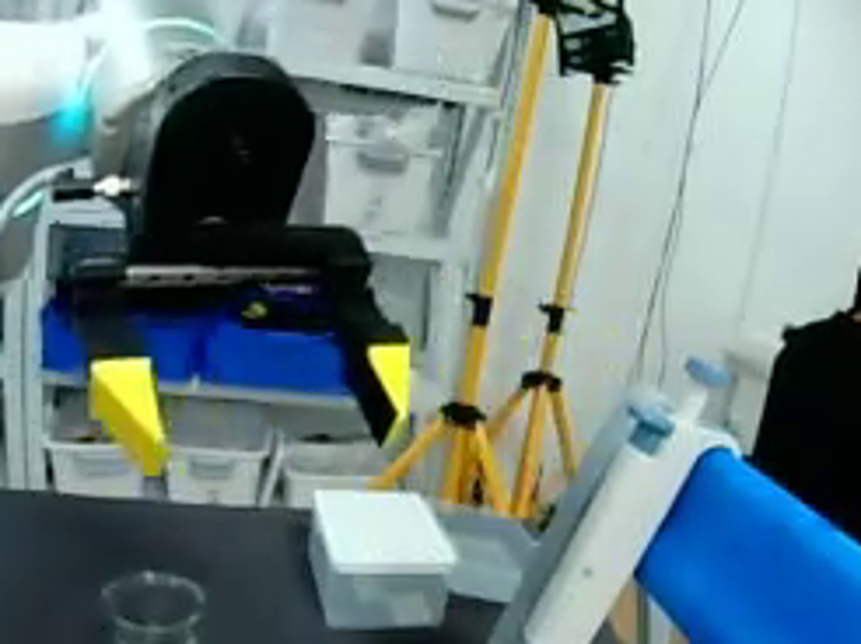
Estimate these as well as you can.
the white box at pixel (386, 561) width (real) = 0.115 m
